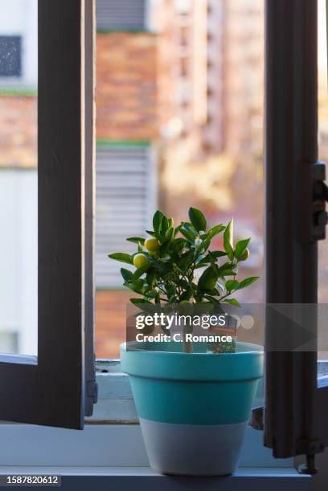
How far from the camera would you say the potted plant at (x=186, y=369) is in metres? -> Its depth is about 1.49m.
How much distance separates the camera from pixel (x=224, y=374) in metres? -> The depth is 1.49m.
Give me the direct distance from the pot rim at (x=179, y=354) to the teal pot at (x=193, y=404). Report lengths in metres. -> The distance is about 0.07m.
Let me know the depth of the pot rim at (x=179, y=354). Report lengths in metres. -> Roughly 1.50m from the viewpoint.
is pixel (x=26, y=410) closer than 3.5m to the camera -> Yes.
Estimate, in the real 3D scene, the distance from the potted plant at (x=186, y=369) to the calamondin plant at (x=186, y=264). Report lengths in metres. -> It comes to 0.15m.
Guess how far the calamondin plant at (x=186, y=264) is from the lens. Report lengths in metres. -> It's about 1.53m away.
